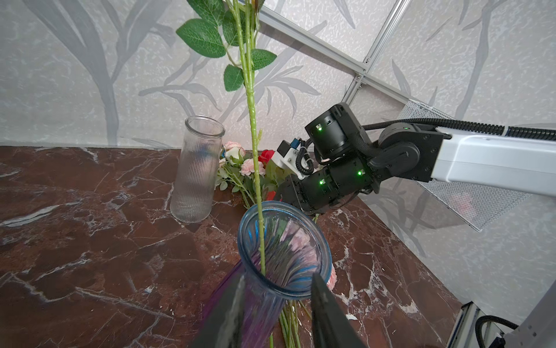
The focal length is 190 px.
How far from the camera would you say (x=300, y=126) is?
85.3cm

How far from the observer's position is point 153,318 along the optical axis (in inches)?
11.26

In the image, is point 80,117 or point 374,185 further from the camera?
point 80,117

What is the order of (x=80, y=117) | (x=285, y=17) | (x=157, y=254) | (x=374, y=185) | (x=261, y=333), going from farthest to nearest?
(x=285, y=17) > (x=80, y=117) > (x=157, y=254) > (x=374, y=185) > (x=261, y=333)

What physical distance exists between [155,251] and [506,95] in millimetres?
917

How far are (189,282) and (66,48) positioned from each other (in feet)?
1.581

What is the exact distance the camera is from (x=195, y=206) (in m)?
0.406

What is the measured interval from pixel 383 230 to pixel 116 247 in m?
0.751

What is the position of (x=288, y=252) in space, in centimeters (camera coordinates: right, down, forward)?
(1.4, 9.1, 23.9)

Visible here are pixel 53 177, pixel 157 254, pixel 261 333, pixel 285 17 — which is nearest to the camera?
pixel 261 333

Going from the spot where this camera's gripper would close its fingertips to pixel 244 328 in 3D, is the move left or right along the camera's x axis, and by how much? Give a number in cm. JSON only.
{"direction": "left", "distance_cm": 3.6}

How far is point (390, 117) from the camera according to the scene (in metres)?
0.750

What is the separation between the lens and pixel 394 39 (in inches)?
28.76

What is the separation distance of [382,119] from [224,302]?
2.831ft

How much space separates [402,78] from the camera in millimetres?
715

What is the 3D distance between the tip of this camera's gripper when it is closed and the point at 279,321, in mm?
317

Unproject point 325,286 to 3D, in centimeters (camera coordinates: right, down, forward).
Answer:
(2.1, 4.5, 8.3)

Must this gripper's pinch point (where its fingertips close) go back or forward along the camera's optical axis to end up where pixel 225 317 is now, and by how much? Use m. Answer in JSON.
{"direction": "back", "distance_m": 0.027}

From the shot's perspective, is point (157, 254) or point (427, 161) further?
point (157, 254)

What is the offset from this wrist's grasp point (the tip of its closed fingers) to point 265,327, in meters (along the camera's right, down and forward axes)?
(-0.012, 0.119, 0.135)

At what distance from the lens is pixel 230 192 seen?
1.762ft

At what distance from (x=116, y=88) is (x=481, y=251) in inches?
41.83

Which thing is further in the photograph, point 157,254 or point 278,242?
point 157,254

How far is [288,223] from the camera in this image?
0.238 meters

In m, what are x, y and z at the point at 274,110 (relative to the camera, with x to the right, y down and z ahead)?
(-0.011, -0.220, 0.727)

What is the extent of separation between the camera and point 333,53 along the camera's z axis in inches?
26.02

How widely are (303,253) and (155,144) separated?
1.785 feet
